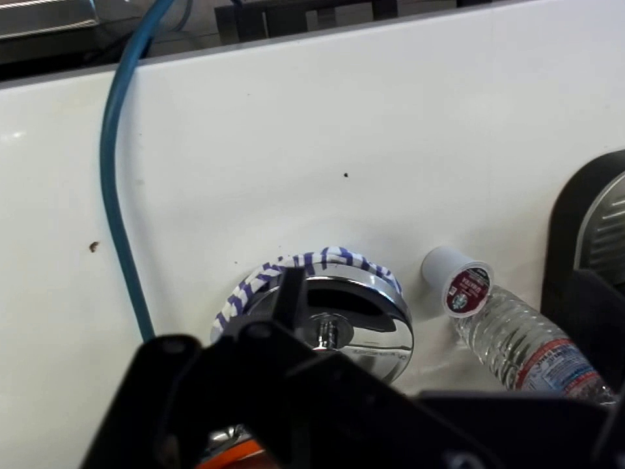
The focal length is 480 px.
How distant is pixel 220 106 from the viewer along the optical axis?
310 millimetres

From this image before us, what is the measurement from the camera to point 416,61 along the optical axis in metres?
0.331

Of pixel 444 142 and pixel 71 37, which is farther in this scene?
pixel 444 142

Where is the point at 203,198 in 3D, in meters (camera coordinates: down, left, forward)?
(-0.024, 0.074, 0.332)

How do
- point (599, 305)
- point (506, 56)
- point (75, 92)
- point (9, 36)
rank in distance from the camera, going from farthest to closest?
point (506, 56) > point (9, 36) > point (75, 92) > point (599, 305)

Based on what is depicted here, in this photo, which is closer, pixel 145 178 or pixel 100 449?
pixel 100 449

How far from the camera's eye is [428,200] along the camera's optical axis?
1.251 ft

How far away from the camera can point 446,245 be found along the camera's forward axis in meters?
0.406

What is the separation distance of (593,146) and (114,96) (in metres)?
0.377

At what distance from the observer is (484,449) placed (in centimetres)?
7.2

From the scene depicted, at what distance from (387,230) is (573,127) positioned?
7.12 inches

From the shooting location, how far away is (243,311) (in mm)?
328

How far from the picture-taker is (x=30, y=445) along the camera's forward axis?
376 mm

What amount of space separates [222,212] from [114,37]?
0.135m

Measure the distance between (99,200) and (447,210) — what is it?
0.850 feet

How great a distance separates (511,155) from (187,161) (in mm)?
254

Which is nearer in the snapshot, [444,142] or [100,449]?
[100,449]

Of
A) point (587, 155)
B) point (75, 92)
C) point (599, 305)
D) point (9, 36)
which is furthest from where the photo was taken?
point (587, 155)

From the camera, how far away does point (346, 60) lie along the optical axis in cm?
31.8

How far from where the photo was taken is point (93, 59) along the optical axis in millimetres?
332

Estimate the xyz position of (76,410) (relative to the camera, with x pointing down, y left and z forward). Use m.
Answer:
(0.133, 0.178, 0.374)

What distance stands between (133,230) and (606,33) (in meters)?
0.383

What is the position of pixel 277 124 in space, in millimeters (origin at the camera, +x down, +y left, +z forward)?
(-74, 23, 324)
